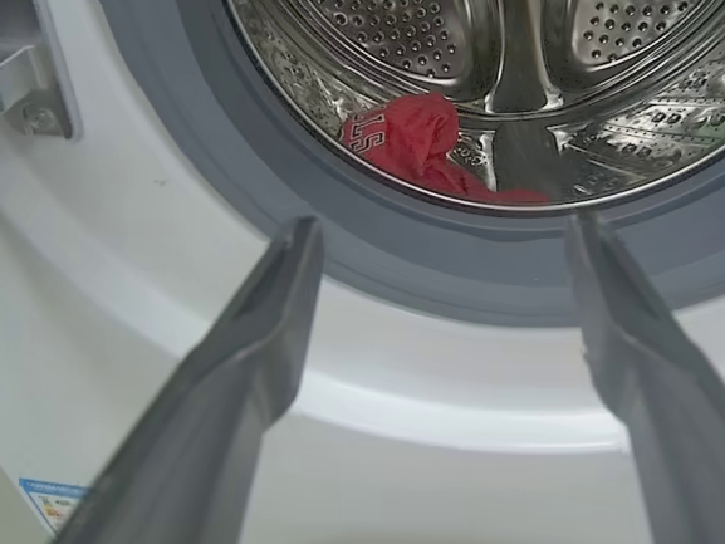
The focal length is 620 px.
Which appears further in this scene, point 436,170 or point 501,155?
point 501,155

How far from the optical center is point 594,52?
0.593 metres

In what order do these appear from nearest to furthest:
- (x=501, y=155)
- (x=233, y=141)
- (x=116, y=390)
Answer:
1. (x=233, y=141)
2. (x=116, y=390)
3. (x=501, y=155)

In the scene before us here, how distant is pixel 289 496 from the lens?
43.1 centimetres

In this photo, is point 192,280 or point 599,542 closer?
point 192,280

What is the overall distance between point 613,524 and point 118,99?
0.385m

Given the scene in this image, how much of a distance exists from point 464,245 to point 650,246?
0.097 m

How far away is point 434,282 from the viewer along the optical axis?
0.310 m

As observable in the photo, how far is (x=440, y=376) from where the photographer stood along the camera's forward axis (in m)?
0.355

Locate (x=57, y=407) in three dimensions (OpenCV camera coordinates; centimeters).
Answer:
(-17.1, 7.5, 38.9)

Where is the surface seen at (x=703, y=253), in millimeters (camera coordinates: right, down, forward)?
(160, -8, 275)

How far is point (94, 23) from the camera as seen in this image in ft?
0.794

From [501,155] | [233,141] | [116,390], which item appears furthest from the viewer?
[501,155]

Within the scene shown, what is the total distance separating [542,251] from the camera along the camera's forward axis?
329mm

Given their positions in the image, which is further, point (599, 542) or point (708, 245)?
point (599, 542)

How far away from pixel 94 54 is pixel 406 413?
0.240 m

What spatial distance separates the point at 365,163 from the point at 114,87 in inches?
5.86

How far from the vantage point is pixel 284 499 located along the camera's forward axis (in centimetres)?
43.4

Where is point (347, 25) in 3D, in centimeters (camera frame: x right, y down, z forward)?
(-1.8, -25.4, 62.7)

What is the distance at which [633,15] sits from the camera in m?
0.563

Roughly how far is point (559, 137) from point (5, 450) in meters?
0.513

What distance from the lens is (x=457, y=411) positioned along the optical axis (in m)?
0.365
